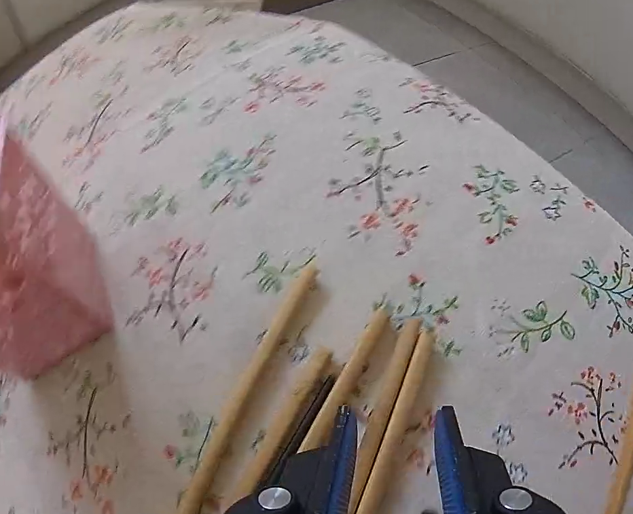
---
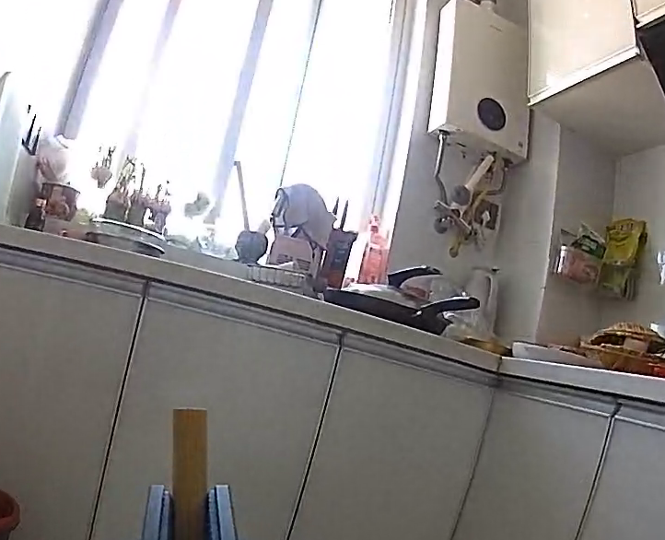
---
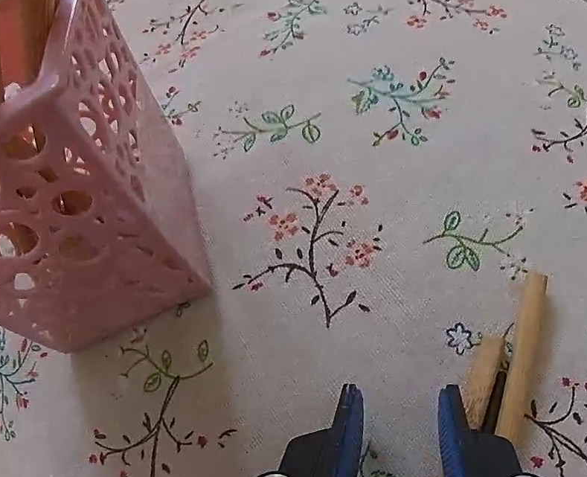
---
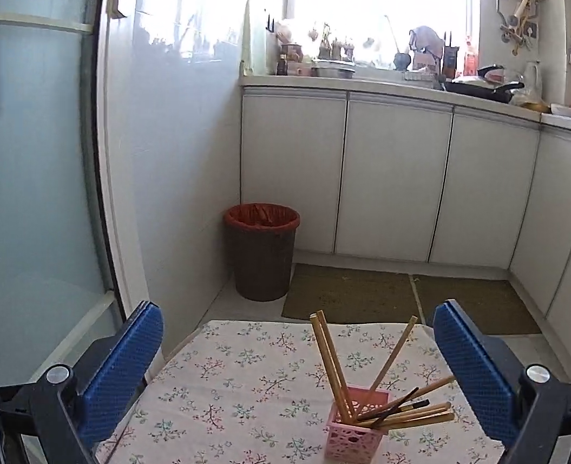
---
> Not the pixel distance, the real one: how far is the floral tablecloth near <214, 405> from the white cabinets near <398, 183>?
The distance is about 40.0in.
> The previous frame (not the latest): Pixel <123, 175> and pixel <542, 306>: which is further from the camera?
Probably pixel <542, 306>.
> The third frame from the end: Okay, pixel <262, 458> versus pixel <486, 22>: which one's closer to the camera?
Pixel <262, 458> is closest.
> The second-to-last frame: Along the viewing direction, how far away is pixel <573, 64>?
Estimated at 7.0in.
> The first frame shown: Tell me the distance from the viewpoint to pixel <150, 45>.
Its depth is about 12.4in.
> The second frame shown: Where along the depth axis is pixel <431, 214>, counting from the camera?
It's about 72.9in away.
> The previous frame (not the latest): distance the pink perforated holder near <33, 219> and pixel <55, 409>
~3.5in
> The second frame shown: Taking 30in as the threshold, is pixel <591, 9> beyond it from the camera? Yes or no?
yes
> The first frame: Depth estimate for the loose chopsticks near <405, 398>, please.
It's about 6.4in away.
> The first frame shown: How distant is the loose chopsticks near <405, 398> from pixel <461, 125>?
approx 6.7in
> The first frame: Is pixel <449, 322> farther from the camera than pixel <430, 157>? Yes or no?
no
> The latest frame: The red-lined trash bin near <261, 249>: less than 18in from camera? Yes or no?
no
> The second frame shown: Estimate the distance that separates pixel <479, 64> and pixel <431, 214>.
Estimated: 21.5in.
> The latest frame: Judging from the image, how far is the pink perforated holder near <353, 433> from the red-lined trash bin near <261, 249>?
Approximately 30.9in.
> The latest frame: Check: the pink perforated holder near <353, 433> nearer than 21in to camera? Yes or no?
yes
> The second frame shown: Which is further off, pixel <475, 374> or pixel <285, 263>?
Pixel <285, 263> is farther.
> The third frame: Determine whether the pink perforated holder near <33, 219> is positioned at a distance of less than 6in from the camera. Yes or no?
yes
